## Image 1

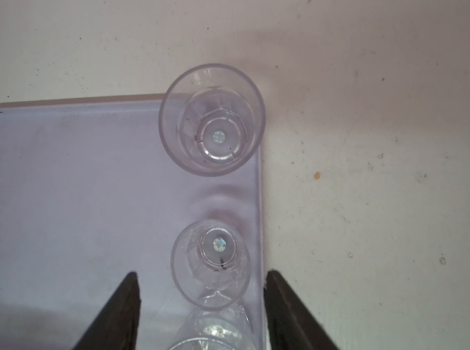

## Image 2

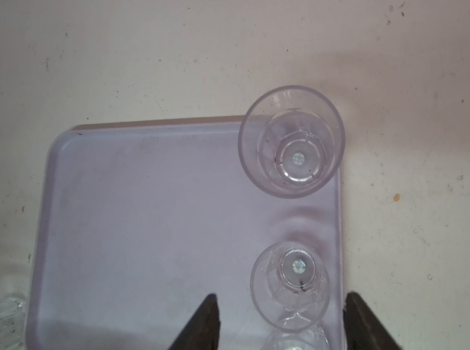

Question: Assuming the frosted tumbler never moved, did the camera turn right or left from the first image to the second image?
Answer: left

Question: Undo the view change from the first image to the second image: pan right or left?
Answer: right

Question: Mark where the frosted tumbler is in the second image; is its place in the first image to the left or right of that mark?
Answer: left

